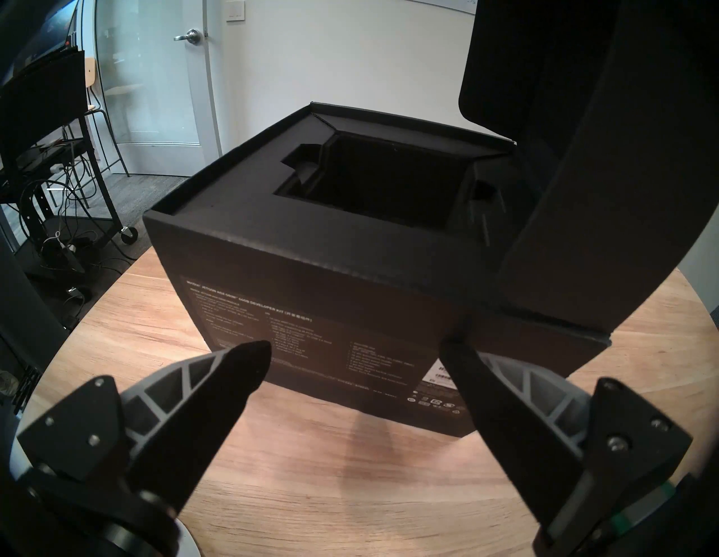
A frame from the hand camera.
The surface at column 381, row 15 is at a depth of one hundred thirty-one centimetres.
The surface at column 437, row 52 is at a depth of one hundred forty-one centimetres.
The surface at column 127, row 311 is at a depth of twenty-five centimetres.
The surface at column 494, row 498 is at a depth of seventeen centimetres.
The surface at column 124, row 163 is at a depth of one hundred ninety-two centimetres.
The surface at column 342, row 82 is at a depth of one hundred fifty-eight centimetres.
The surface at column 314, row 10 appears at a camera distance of one hundred thirty-one centimetres.
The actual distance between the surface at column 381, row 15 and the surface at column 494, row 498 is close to one hundred ninety-seven centimetres.
